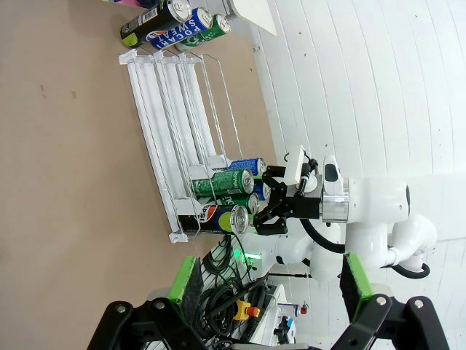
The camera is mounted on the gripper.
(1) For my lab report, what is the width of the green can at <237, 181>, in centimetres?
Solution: around 4.6 cm
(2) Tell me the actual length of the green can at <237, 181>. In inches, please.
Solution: around 5.1 in
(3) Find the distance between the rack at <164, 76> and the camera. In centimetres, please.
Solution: around 51.9 cm
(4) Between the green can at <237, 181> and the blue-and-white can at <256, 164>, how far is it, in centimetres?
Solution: around 8.9 cm
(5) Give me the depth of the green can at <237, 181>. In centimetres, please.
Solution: around 50.8 cm
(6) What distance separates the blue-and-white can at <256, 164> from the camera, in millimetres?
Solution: around 575 mm
